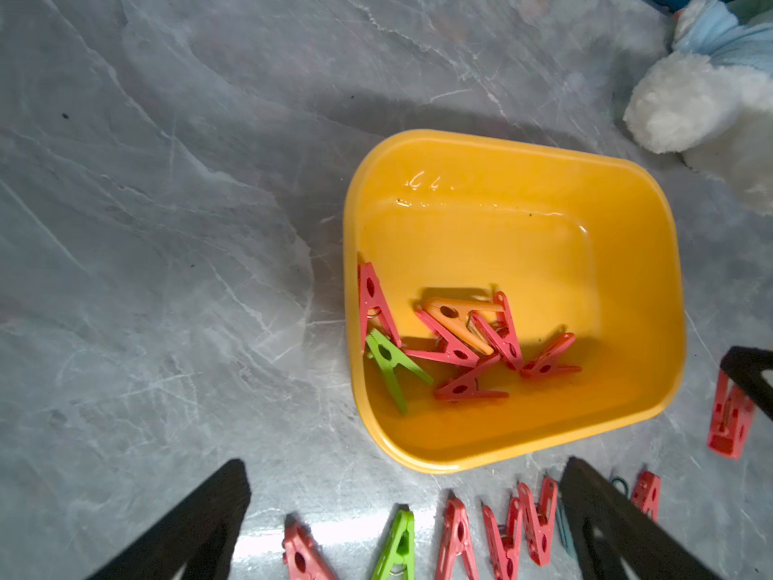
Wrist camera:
What's the forward offset of the red clothespin @ (734, 407) from the fingertips along the tool axis? [centimetres] Digits only. 5.8
gripper has to go right for the red clothespin @ (734, 407)? yep
